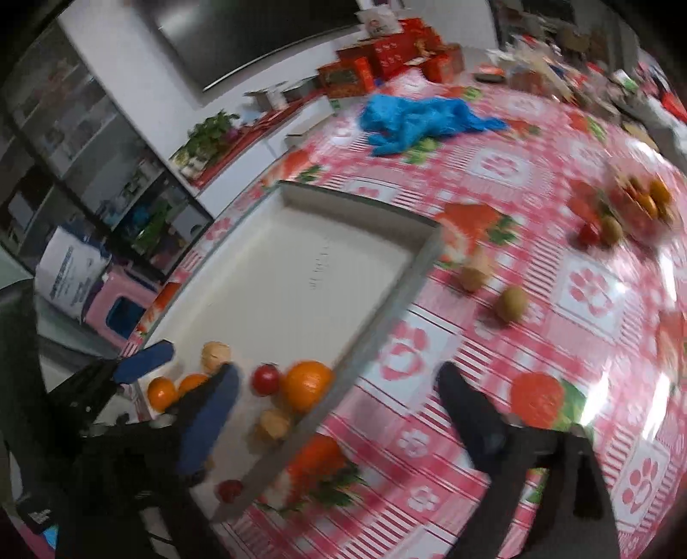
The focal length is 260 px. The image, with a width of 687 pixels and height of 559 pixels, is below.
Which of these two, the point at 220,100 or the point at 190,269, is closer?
the point at 190,269

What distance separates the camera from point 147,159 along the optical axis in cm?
96.8

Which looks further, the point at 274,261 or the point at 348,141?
the point at 348,141

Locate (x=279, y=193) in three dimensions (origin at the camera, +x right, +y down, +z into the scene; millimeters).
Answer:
(-70, -123, 301)

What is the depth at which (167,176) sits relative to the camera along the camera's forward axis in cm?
109.6

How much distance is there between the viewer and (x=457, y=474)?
0.124 metres

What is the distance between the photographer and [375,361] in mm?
185

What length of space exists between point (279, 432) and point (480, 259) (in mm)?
187

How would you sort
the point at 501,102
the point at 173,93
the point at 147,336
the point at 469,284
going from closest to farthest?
1. the point at 469,284
2. the point at 147,336
3. the point at 501,102
4. the point at 173,93

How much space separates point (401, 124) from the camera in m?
0.305

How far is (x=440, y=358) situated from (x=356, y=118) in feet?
1.258

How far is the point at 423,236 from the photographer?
0.669 ft

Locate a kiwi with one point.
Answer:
[612,230]

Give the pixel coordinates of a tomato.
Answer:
[590,233]

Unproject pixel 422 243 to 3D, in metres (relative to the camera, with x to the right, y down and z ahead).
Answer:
(0.072, -0.042, 0.209)

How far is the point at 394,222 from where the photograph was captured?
21.8 cm

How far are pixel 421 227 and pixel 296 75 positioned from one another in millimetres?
2121

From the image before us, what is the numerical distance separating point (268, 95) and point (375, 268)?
70.44 inches

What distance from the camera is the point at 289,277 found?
0.251 metres

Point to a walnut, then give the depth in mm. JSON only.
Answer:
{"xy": [473, 275], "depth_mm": 170}
